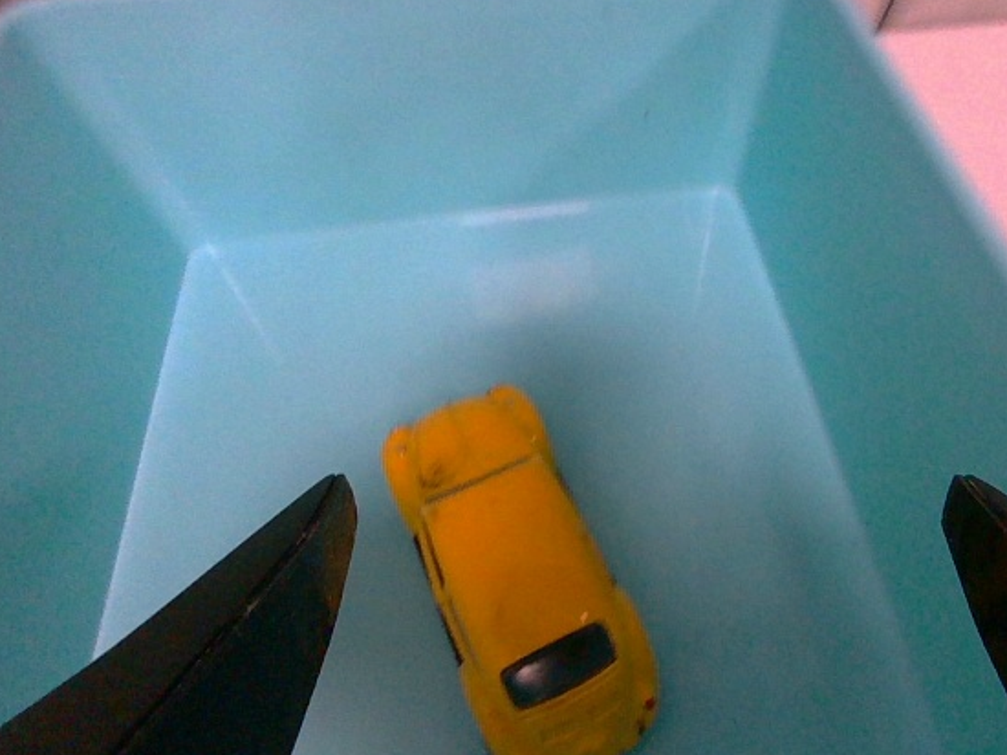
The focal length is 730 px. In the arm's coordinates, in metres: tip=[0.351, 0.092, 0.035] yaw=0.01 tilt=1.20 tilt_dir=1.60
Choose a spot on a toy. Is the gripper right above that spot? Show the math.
Toy: pixel (520, 574)
Where the gripper would land: (619, 649)
Offset right in the picture ≈ -0.023 m
Offset up in the picture ≈ 0.016 m
Picture right, in the arm's axes = (cos(yaw), sin(yaw)) = (cos(0.01), sin(0.01)) = (1.000, 0.010)
Picture up, in the arm's axes = (-sin(yaw), cos(yaw)) = (-0.010, 1.000)
Move = offset right × picture right + offset up × picture up = -0.023 × (1.000, 0.010) + 0.016 × (-0.010, 1.000) = (-0.023, 0.016) m
New position = tip + move = (0.351, 0.092) + (-0.023, 0.016) = (0.328, 0.108) m
Length of the move = √((-0.023)² + 0.016²) = 0.028 m
Lined up (within 0.02 m)? 0.028 ≥ 0.02, so no
